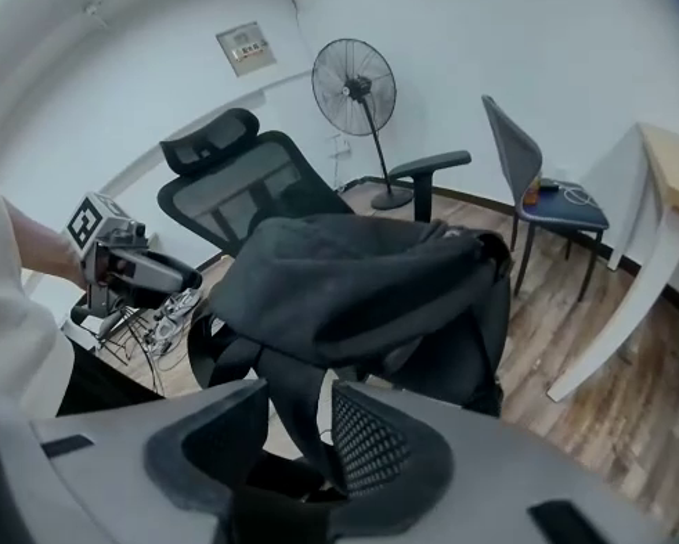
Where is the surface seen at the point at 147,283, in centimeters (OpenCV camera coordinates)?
(-21.8, 1.1, 17.9)

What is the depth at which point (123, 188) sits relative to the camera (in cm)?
140.6

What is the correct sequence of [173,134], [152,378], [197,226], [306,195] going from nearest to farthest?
[197,226] → [306,195] → [152,378] → [173,134]

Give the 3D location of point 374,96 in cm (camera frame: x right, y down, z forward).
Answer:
(31.6, -137.1, 138.4)

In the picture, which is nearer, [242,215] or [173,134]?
[242,215]

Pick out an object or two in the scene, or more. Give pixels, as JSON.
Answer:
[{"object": "standing fan", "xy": [353, 80]}, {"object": "grey chair", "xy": [516, 150]}, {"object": "bag", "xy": [358, 283]}]

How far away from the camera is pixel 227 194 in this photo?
53.6 centimetres

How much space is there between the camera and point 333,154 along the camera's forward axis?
93.89 inches

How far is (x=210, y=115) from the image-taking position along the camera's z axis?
156.6cm

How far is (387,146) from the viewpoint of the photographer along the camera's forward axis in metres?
1.964

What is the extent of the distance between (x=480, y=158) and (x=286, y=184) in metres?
1.425

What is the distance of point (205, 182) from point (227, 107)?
75.69 inches

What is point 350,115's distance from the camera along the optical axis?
5.172 feet

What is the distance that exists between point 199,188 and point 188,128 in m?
1.895

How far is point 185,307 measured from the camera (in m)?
1.665

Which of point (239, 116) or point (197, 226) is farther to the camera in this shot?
point (239, 116)

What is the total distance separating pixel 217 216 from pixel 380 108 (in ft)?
5.165

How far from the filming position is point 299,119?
201.8 cm
